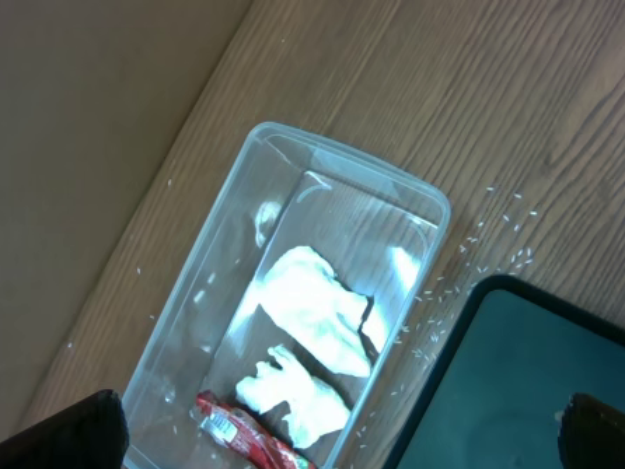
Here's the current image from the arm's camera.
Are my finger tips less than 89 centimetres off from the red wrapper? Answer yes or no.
Yes.
